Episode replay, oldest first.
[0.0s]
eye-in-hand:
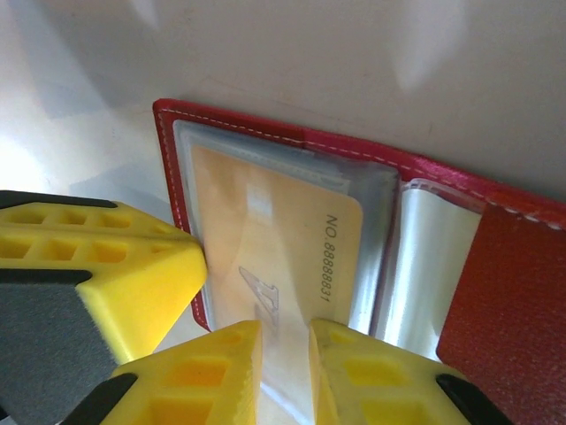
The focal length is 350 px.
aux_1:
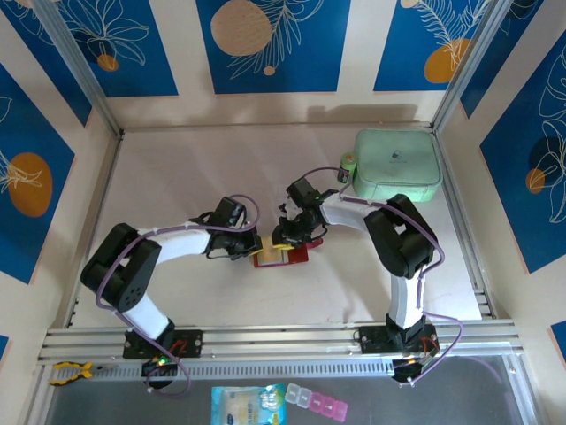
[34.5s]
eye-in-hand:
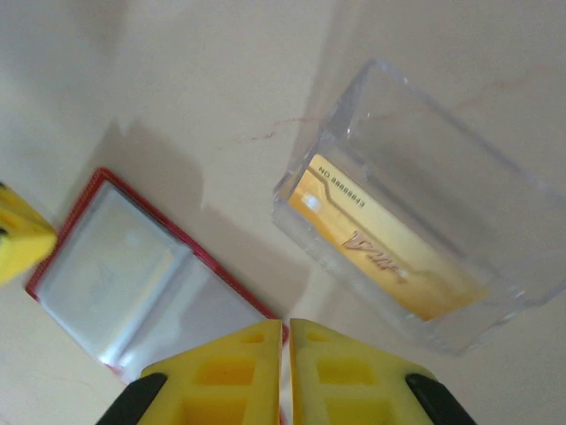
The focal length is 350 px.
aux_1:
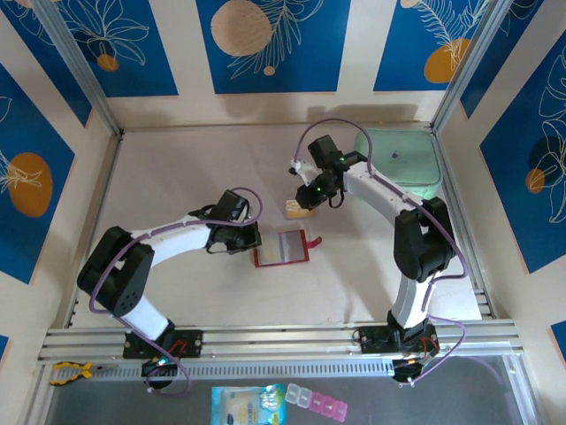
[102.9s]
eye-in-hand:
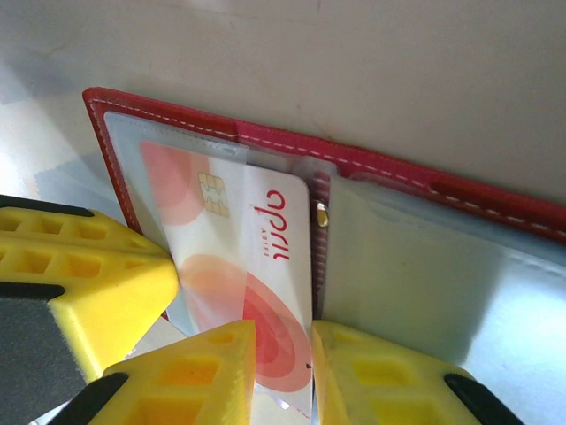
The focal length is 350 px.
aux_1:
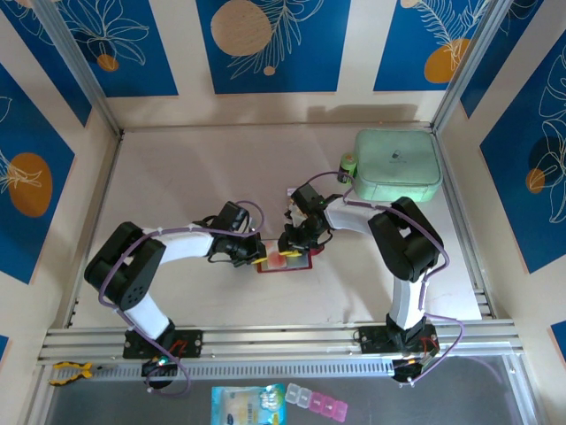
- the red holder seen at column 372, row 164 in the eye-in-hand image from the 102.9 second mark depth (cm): 6.2
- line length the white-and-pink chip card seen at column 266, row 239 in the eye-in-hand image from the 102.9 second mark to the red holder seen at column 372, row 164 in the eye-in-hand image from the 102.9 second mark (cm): 3.3
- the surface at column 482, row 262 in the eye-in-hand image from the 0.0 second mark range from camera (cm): 6.3
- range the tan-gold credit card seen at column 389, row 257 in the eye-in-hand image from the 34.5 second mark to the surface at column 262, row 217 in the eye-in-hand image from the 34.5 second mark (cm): 7.8
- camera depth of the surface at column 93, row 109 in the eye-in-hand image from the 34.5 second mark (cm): 22.3
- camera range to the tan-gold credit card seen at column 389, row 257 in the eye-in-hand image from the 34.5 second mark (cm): 15.0
